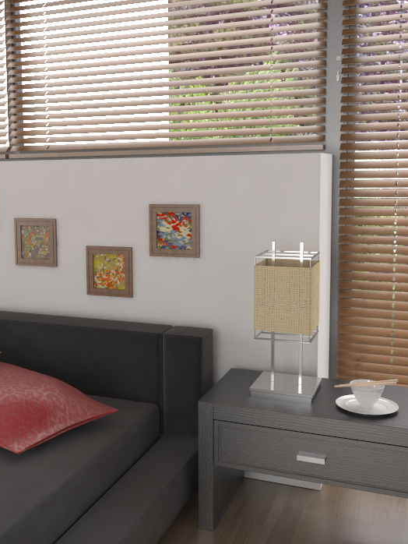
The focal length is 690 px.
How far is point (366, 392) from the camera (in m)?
2.059
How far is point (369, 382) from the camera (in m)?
2.090
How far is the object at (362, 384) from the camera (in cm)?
207.7
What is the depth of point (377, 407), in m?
2.091
